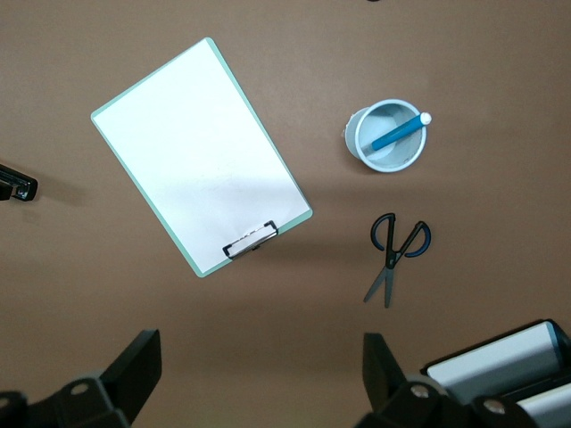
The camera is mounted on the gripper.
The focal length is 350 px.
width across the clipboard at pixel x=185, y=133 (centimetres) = 22.1
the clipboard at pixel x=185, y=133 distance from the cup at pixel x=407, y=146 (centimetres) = 32.8
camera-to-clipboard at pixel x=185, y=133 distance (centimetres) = 52.9
